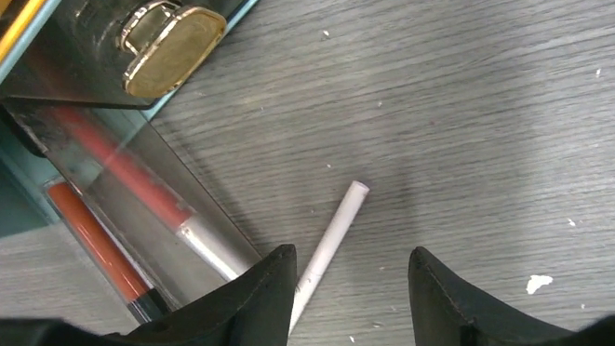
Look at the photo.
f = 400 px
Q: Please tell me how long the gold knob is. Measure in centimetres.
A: Approx. 3.4cm.
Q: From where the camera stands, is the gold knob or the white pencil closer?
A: The gold knob.
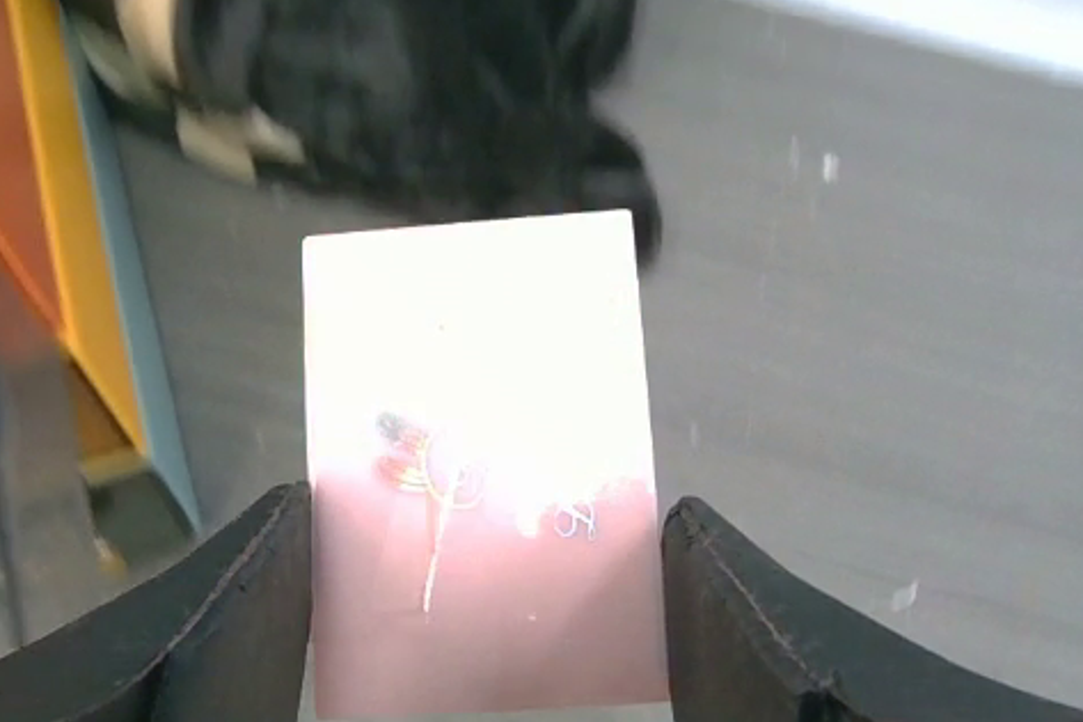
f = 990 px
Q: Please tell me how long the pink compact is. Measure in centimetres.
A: Approx. 7.1cm.
